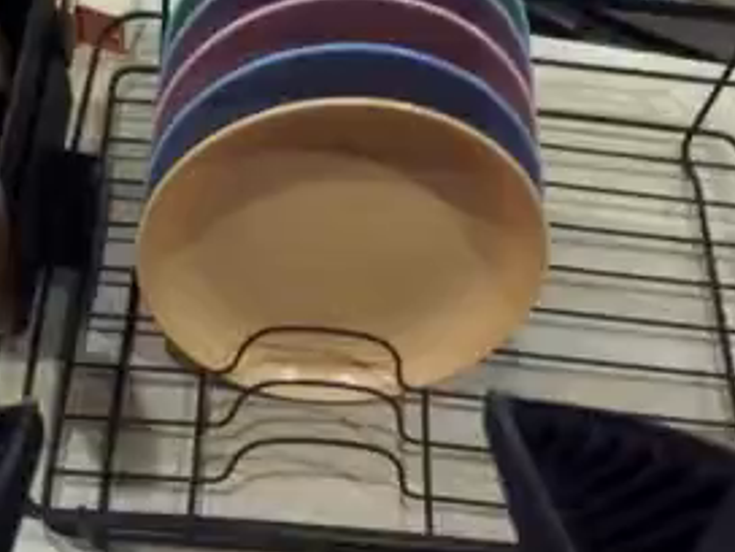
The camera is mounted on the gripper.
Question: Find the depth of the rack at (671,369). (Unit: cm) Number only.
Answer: 54.8

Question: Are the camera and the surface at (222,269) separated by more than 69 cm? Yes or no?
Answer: No.

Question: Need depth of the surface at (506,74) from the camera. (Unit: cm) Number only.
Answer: 42.1

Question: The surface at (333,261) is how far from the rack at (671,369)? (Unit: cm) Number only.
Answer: 21.2

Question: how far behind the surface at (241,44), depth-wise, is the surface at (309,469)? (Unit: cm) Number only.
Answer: 7.9

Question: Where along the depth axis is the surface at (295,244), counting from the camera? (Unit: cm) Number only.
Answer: 43.8

